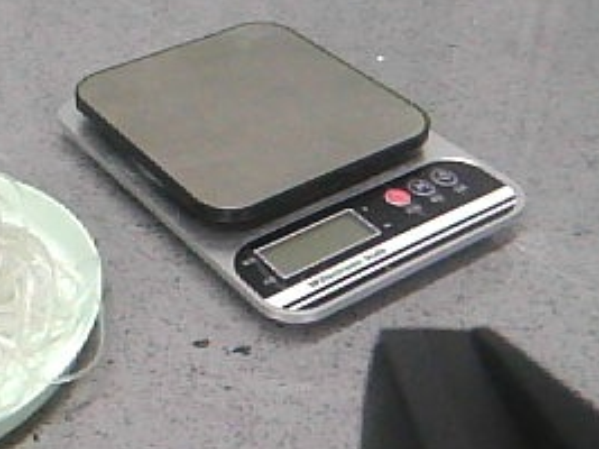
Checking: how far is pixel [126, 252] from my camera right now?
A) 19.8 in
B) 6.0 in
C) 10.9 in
A
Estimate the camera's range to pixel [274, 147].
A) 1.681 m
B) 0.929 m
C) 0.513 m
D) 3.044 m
C
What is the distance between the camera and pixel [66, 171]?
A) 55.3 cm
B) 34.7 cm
A
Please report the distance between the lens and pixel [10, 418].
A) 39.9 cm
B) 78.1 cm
A
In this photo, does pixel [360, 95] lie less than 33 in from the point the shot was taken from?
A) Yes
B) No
A
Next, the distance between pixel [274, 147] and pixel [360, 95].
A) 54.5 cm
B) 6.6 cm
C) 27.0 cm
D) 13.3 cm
B
